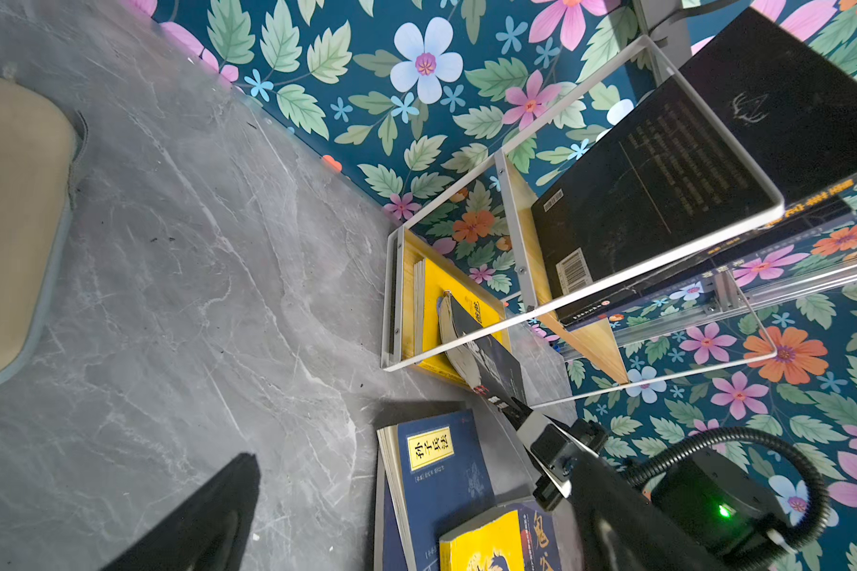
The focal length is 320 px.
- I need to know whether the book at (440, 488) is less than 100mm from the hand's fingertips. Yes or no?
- no
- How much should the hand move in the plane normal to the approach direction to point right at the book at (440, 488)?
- right 29mm and down 261mm
